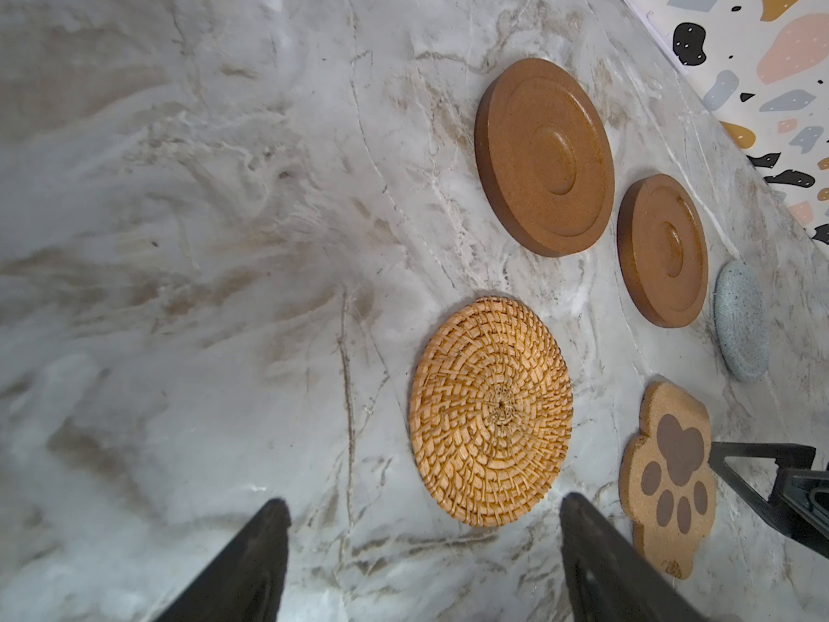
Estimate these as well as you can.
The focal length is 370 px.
- left/right shift for the rattan coaster located at (490, 419): Right 3 centimeters.
- the rattan coaster located at (490, 419) distance to camera: 18 centimeters.
